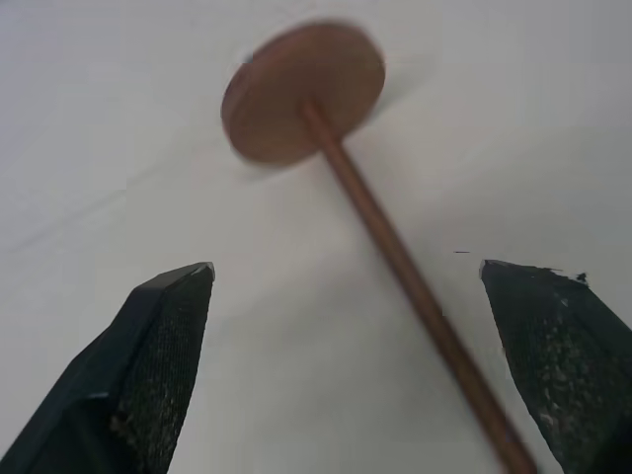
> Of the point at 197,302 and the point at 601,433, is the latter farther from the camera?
No.
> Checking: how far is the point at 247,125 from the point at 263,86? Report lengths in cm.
~2.5 cm.
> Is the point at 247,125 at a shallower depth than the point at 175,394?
No.
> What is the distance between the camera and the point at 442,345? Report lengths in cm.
~15.8 cm.
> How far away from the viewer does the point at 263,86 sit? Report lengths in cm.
~19.4 cm.
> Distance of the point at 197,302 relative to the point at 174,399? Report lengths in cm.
~2.3 cm.
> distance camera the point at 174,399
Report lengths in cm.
~7.4 cm.
